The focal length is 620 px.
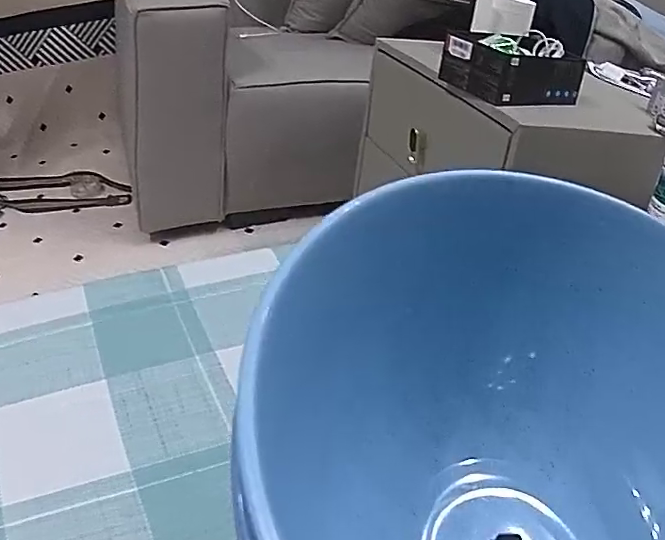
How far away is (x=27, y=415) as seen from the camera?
1.092 ft

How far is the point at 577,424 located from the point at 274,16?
1747 millimetres

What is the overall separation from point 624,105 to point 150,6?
85.9 centimetres

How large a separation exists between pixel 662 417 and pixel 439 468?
7.5 cm

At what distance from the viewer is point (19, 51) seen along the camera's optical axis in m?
1.61

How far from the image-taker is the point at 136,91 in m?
1.12

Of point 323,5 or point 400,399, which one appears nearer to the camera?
point 400,399

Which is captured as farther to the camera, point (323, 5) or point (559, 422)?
point (323, 5)

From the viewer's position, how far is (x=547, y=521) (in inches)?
6.82

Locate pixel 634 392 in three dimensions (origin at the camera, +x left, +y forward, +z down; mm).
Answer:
(-97, 177, 37)

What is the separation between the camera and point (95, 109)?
182.3 cm

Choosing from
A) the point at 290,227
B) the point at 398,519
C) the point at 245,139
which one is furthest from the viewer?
the point at 290,227

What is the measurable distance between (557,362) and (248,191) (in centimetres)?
121.3

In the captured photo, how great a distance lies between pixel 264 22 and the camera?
1.70 meters

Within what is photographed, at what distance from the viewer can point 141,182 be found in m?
1.24

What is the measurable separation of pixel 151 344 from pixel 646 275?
1.028 ft

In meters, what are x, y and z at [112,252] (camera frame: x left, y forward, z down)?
(0.484, 1.299, -0.052)

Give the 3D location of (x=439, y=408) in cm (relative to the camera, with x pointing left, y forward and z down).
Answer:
(-3.1, 17.5, 4.0)

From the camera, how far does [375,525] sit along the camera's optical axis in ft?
0.48

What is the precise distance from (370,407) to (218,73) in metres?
1.12

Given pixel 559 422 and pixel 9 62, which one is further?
pixel 9 62

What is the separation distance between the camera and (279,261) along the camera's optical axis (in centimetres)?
48.8

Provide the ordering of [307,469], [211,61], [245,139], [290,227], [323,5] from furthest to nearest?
[323,5] > [290,227] > [245,139] > [211,61] > [307,469]
